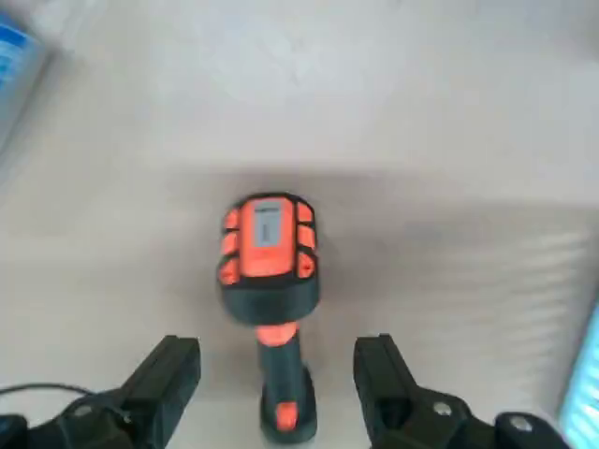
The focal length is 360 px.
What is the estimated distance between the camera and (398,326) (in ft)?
1.122

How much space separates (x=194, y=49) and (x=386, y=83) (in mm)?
145

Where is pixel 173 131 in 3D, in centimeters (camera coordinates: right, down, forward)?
(-10.0, -7.5, 28.0)

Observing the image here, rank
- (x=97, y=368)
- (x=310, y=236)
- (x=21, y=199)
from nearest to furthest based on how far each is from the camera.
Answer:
(x=310, y=236) → (x=21, y=199) → (x=97, y=368)

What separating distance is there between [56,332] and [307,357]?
0.234 meters

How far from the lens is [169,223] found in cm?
30.3

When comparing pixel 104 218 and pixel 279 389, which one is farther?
pixel 104 218

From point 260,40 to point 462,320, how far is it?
301mm

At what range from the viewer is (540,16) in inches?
10.44

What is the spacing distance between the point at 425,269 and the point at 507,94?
0.157m

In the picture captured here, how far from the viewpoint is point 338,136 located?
28.6 centimetres

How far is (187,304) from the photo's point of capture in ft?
1.072

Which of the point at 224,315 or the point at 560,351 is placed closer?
the point at 224,315

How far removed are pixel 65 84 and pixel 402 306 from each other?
0.331 meters

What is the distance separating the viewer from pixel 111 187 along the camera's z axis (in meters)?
0.292

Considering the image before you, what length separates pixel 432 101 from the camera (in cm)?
28.1

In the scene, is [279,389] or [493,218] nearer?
[279,389]

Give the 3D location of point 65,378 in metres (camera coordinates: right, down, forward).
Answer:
(-0.229, 0.145, 0.346)

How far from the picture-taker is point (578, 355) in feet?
1.170

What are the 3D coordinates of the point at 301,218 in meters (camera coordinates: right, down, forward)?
(0.000, -0.007, 0.270)

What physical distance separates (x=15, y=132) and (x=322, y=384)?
343 millimetres

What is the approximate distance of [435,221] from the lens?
31.1 cm

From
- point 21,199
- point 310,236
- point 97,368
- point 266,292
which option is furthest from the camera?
point 97,368
